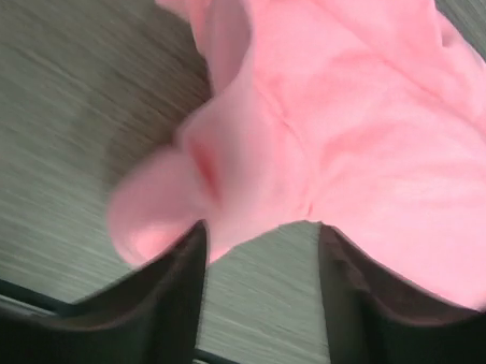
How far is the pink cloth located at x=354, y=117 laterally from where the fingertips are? About 2.1 inches right.
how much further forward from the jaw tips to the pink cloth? 4.5 inches in the pointing direction.
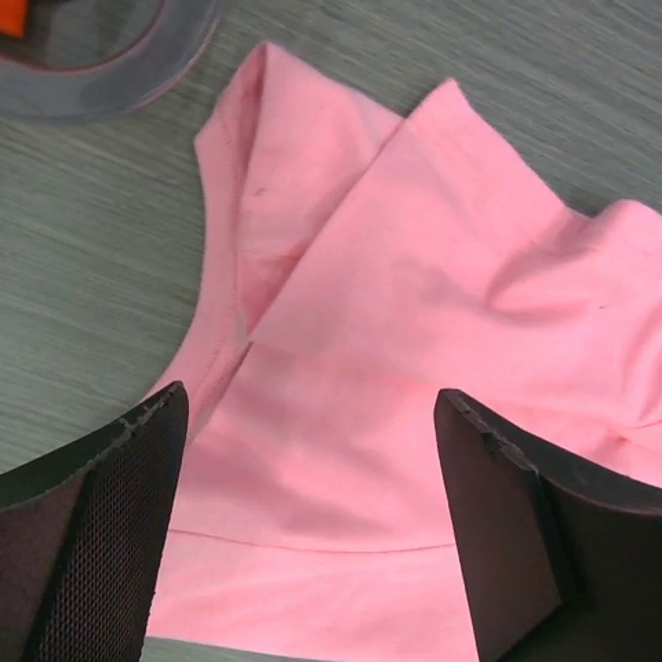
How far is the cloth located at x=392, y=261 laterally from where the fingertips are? About 1.1 inches right.
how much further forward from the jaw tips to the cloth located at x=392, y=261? 3.0 inches in the pointing direction.
